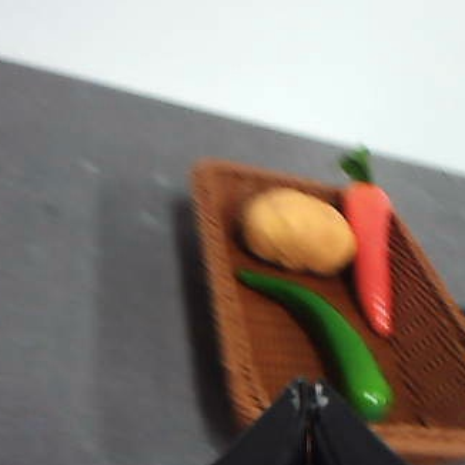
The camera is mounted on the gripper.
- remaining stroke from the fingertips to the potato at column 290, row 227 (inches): 14.7
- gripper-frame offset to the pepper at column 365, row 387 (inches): right: 1.4, then down: 5.5, then forward: 9.8
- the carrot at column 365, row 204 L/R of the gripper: right
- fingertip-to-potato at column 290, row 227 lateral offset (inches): left: 0.6
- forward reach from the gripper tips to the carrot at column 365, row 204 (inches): 16.7
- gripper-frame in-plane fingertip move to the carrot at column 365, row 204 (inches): right: 1.8, then down: 2.6
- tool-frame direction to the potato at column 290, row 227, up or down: down
